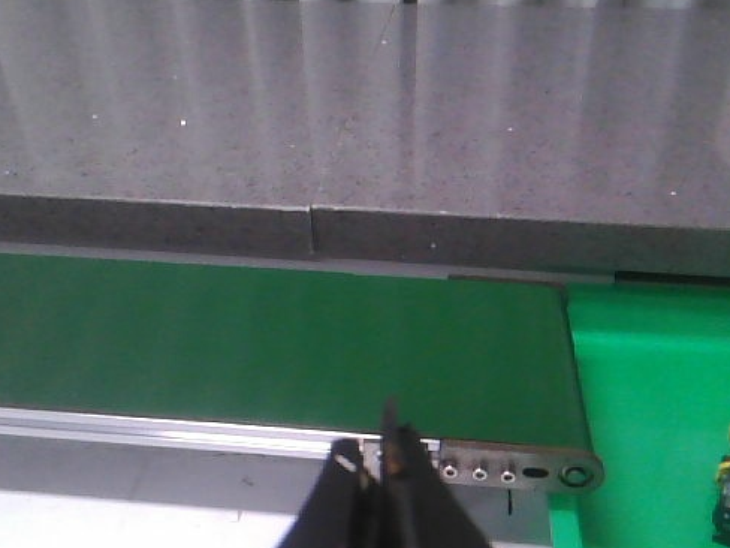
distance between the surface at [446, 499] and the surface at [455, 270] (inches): 18
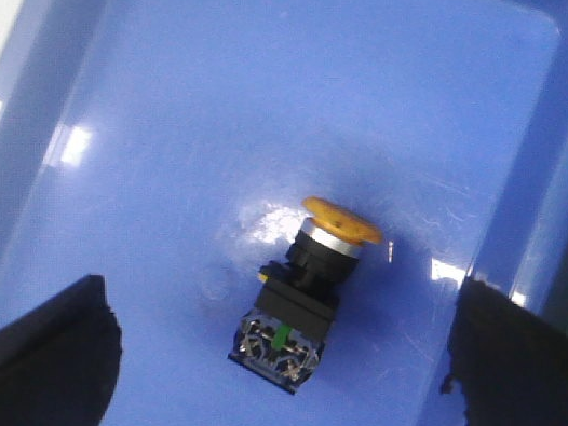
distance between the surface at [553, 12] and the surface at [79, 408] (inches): 10
